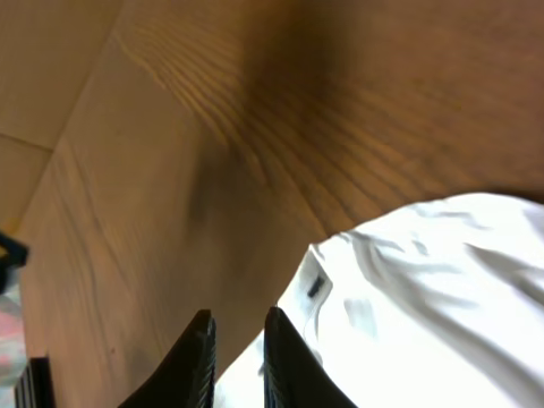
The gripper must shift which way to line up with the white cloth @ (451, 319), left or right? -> Right.
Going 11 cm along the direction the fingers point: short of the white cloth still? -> No.
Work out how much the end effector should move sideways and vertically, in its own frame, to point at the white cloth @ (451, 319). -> Right by 9.7 cm, down by 4.8 cm.
